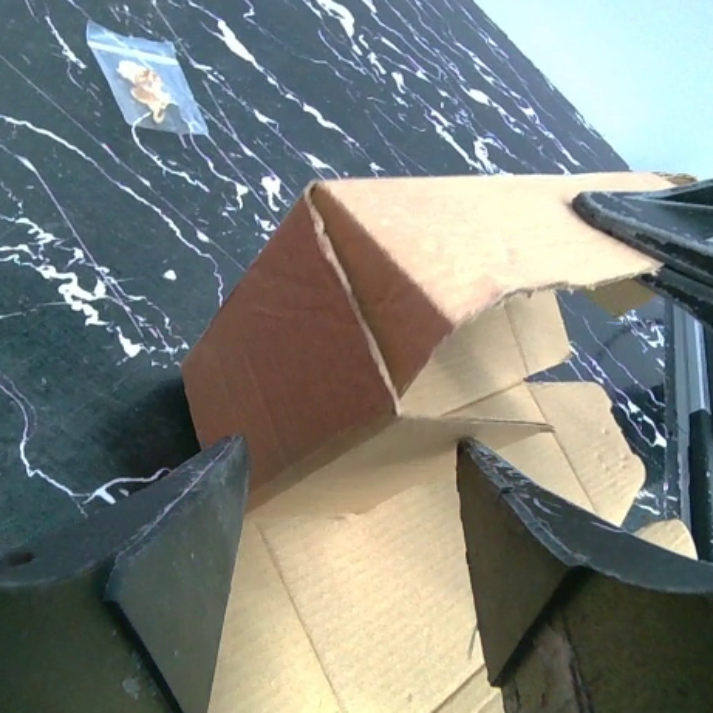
How deep is the packet relative to the fingertips, in the gripper's pointing direction?
A. 9.9 cm
B. 5.1 cm
C. 19.4 cm
C

Relative to my gripper, is the packet on the left or the right?
A. left
B. right
A

What side-to-side motion aligns the claw with the box at pixel (382, 333)? [centimetres]
Right by 0.7 cm.

